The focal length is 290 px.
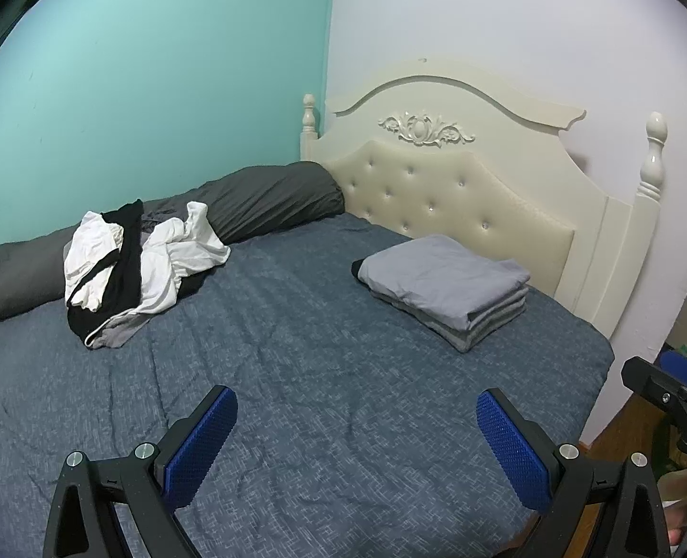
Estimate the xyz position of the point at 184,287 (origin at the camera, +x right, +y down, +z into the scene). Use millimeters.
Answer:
(-428, 17, 713)

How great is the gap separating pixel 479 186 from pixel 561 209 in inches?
9.53

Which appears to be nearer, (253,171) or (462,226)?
(462,226)

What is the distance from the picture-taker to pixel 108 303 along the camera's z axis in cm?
57.1

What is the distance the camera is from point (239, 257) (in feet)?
3.015

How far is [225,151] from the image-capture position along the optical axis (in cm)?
117.4

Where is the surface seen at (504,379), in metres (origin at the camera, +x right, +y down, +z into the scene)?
(0.287, 0.176, 0.447)

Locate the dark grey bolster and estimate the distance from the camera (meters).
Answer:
(269,195), 1.041 meters

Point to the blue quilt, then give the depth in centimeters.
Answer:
(307,357), 53.7 centimeters

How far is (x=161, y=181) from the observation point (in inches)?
41.06

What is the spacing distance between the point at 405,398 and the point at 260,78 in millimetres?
1403

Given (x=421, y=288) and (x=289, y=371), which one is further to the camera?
(x=421, y=288)

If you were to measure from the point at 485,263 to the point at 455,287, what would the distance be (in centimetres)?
14.4

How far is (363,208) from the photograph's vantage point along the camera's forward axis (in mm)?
1145

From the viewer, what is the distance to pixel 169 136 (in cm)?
98.6

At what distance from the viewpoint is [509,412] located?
3.18 inches

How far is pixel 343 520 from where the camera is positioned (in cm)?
26.1

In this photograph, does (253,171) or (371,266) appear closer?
(371,266)

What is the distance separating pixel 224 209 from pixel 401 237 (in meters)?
0.625
